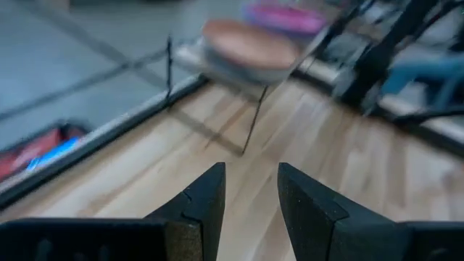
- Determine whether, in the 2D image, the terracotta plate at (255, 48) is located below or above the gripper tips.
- Above
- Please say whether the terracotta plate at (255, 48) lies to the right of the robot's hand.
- Yep
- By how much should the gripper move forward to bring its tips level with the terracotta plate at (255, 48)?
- 34.7 centimetres
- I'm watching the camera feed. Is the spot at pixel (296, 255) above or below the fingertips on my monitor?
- Below
